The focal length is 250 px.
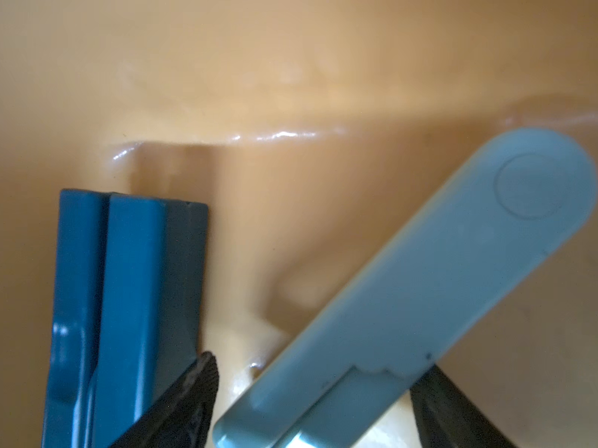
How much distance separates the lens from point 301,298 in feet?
0.359

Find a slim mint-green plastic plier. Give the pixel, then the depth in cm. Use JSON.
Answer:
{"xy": [460, 252], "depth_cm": 7.0}

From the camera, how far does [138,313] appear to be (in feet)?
0.325

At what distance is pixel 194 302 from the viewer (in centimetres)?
11.8

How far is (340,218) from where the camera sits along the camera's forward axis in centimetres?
10.3

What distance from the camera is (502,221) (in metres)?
0.068

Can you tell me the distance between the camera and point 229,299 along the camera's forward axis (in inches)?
4.73

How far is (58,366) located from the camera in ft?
0.360

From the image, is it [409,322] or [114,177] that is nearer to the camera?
[409,322]

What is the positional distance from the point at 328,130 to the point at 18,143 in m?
0.130

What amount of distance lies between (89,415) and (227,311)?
2.47 inches

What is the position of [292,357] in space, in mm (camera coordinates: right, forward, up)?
(-2, 79, -39)

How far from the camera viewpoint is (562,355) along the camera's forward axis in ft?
0.267

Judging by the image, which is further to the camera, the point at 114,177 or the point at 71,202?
the point at 114,177

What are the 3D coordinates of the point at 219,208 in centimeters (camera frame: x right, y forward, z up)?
(-3.6, 11.9, 0.7)

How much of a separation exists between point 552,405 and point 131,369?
0.498ft

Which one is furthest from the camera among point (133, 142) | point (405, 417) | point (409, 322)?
point (133, 142)
